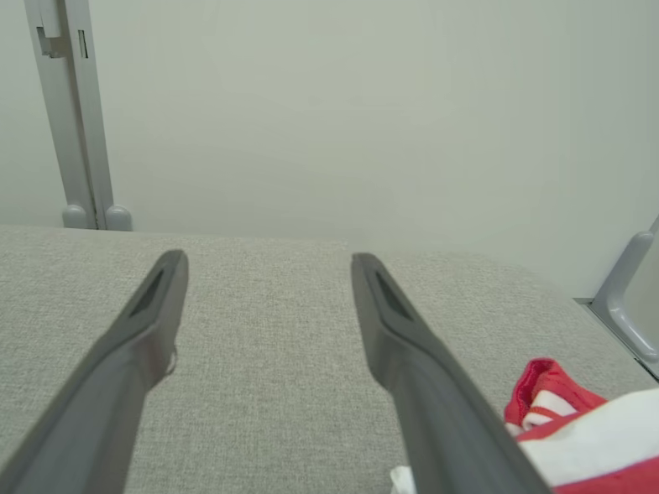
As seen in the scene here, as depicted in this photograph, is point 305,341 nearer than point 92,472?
No

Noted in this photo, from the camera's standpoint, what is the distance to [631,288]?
92.3 cm

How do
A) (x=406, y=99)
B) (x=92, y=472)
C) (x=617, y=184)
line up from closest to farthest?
(x=92, y=472), (x=406, y=99), (x=617, y=184)

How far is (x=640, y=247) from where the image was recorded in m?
0.869

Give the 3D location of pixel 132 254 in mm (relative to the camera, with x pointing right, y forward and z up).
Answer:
(-165, 328, -7)

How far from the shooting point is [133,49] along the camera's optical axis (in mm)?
506

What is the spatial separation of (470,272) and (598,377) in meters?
0.126

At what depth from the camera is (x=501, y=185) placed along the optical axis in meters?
0.741

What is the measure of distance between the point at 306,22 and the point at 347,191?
262mm

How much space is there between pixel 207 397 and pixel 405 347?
0.583ft

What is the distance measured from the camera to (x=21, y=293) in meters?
0.256

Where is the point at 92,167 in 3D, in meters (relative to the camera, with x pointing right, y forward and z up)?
(-0.362, 0.583, 0.123)

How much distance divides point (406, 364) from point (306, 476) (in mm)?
156

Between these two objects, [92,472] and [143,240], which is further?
[143,240]

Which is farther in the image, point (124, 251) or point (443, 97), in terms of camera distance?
point (443, 97)

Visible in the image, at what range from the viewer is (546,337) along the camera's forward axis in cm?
34.2

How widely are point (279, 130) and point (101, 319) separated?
1.403 feet

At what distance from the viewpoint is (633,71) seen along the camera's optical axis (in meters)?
0.673

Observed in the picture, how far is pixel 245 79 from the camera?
56.0cm

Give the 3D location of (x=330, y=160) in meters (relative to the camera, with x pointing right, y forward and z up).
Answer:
(0.001, 0.653, 0.136)

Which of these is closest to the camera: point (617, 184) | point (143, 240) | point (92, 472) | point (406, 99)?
point (92, 472)

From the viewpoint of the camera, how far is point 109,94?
529 millimetres

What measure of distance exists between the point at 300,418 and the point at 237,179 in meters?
0.475
